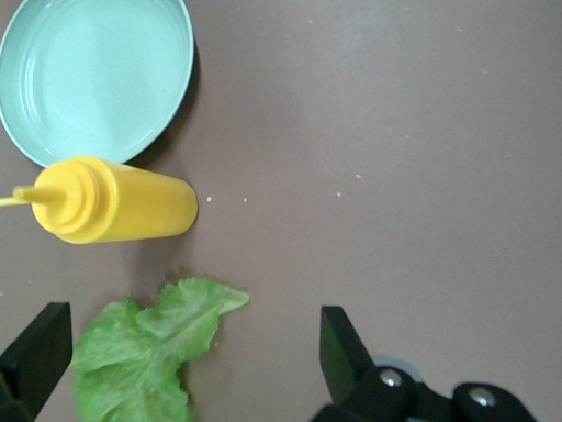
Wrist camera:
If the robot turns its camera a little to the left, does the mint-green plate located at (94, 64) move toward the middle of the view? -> Yes.
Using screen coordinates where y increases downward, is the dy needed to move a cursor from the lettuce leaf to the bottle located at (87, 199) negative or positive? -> Negative.
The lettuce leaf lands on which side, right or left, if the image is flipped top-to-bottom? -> Left.
